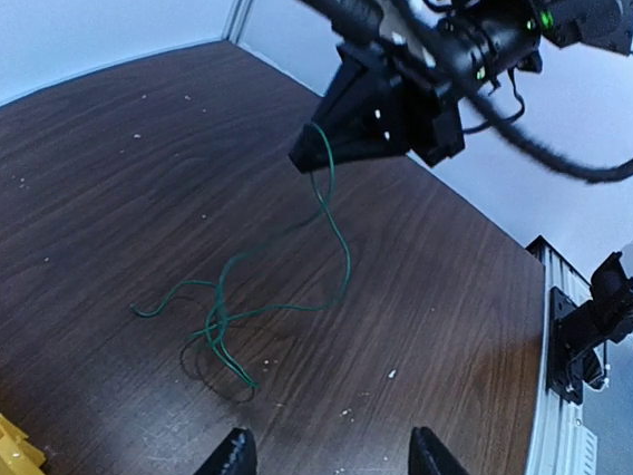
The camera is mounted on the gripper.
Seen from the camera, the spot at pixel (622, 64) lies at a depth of 38.7 centimetres.
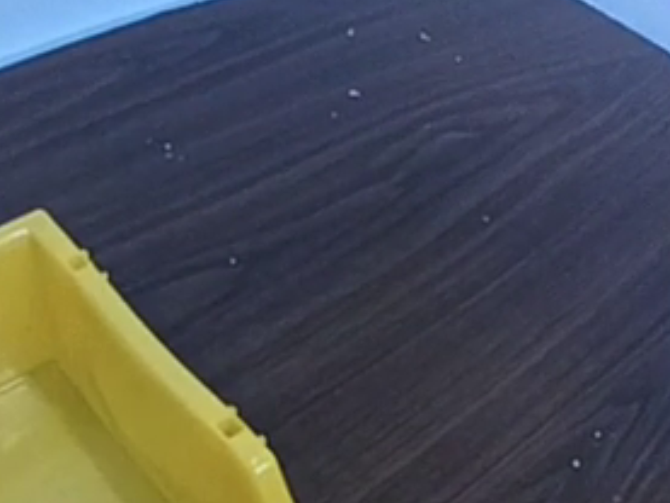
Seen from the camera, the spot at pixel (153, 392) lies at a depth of 26.2 centimetres.
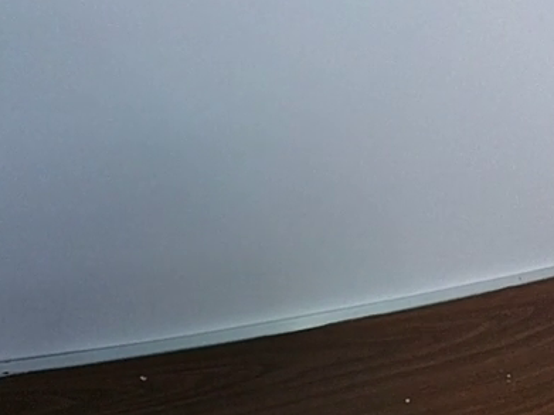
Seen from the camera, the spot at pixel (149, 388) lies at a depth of 51.0 centimetres.
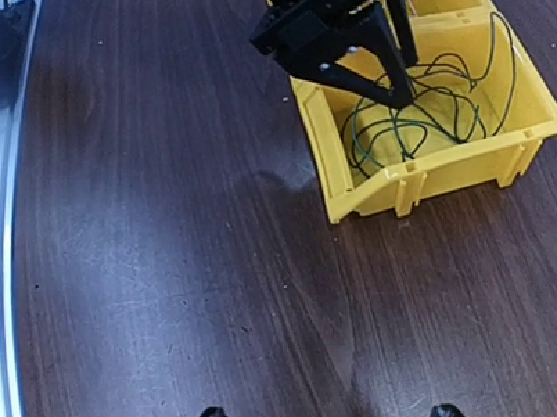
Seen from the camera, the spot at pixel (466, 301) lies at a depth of 32.1 centimetres.
